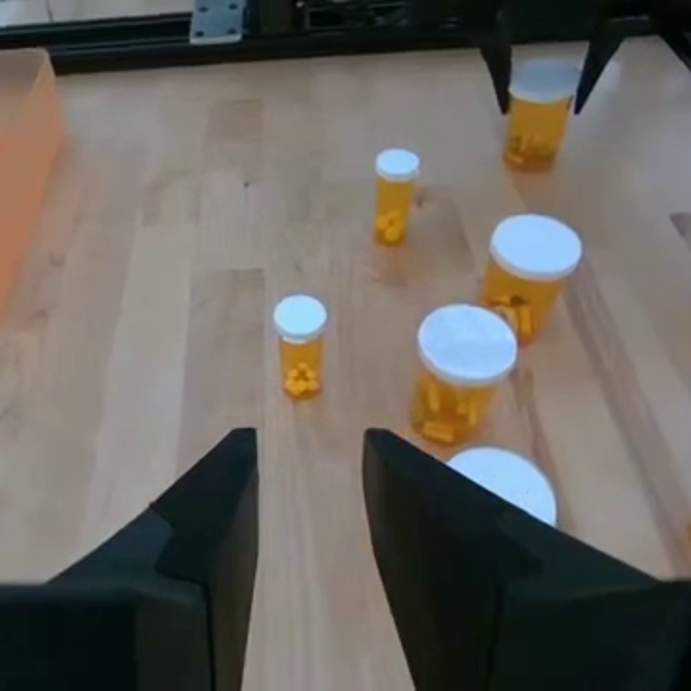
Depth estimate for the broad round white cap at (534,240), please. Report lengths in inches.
approximately 12.9 inches
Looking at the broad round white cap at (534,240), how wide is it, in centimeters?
approximately 4.5 centimeters
